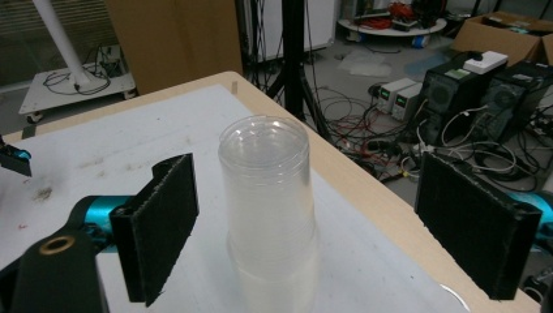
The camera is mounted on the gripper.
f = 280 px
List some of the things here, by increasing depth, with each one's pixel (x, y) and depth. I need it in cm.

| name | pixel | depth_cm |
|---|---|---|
| clear plastic cup | [273, 240] | 16.7 |
| white power strip | [491, 60] | 126.9 |
| black metal stand | [291, 77] | 143.4 |
| grey power supply unit | [406, 103] | 155.9 |
| cardboard box | [164, 43] | 176.0 |
| cardboard box | [492, 31] | 188.3 |
| white wheeled stand | [77, 82] | 194.5 |
| white round table | [420, 35] | 246.2 |

